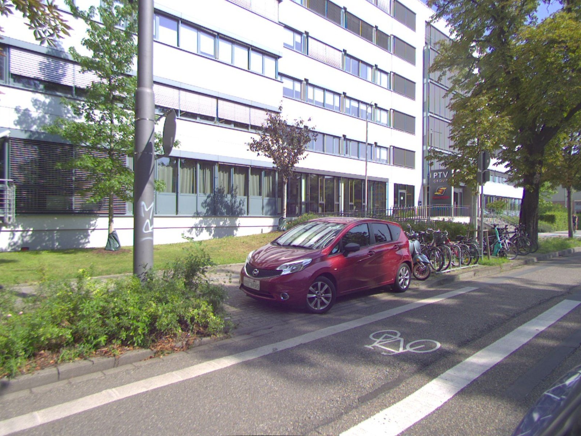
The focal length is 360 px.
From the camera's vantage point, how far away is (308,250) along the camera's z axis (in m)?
6.04

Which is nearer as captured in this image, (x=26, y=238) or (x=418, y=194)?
(x=26, y=238)

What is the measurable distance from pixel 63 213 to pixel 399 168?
86.8ft

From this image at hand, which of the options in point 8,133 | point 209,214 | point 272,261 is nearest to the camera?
point 272,261

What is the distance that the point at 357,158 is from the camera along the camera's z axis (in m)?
27.9

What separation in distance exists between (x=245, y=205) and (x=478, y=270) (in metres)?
11.6

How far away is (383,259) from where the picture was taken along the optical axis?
708 centimetres

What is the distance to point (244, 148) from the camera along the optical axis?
18.4 m

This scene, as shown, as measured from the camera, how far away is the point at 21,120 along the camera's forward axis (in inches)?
470

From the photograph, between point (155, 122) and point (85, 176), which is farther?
point (85, 176)

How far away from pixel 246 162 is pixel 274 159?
2.79 meters

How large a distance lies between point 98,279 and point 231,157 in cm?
1114

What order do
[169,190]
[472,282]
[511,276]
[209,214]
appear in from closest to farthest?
[472,282] < [511,276] < [169,190] < [209,214]

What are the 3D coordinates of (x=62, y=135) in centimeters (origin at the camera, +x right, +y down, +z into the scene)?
(-680, -236, 1029)

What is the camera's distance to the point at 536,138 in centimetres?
1637

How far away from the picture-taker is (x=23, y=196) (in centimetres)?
1226

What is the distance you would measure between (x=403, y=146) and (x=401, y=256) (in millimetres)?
26907

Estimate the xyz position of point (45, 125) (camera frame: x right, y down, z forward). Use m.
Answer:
(-7.52, -2.72, 10.58)

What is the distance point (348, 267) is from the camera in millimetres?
6330

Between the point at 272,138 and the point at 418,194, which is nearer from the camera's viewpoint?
the point at 272,138

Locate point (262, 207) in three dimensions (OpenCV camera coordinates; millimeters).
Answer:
(-1552, -564, 19571)

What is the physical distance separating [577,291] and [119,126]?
11855 mm

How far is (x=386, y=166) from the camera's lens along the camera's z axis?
30695 mm
